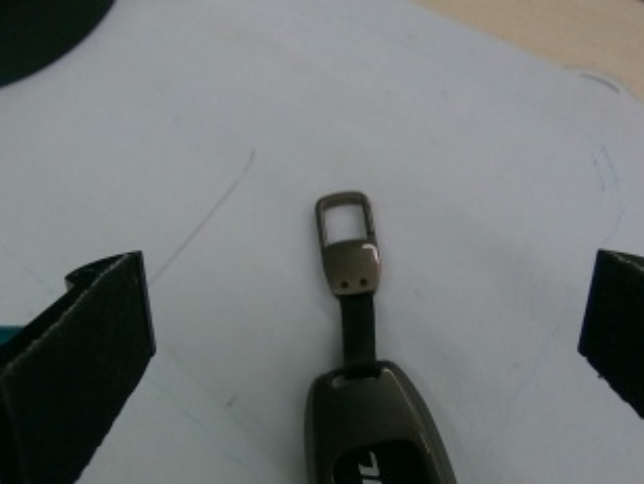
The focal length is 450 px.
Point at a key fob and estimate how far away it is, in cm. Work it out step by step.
Location: (376, 451)
Endpoints: (307, 430), (436, 430)
Span in the image = 436 - 307 = 129 px
True span ~ 3.7 cm
Distance from the camera = focal length * true span / span in the image = 450 * 3.7 / 129 = 12.9 cm
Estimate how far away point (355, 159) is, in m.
0.187
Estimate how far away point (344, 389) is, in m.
0.136
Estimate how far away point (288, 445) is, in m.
0.147
